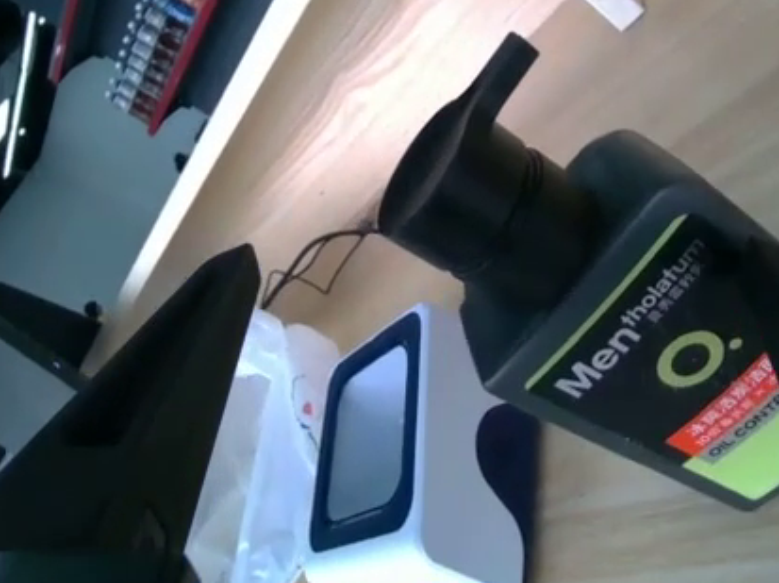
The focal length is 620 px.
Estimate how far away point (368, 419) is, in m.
0.268
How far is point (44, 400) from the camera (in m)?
0.659
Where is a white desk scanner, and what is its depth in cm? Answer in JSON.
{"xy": [427, 474], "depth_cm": 21.8}
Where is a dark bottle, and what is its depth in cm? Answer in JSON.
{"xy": [591, 249], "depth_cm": 12.2}
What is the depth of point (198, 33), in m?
2.148
